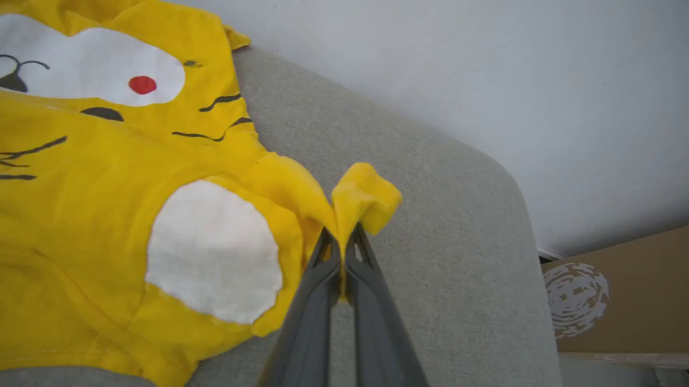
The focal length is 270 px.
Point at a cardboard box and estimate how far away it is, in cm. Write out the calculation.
Pixel: (635, 279)
Edge pixels: (615, 245), (615, 361)
Size in pixels = 361 - 245 = 116 px
Actual size ≈ 26.6 cm
Distance = focal length * actual size / size in pixels = 270 * 26.6 / 116 = 61.9 cm
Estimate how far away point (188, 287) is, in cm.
12.3
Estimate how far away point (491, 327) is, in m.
0.254
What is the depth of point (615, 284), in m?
0.600
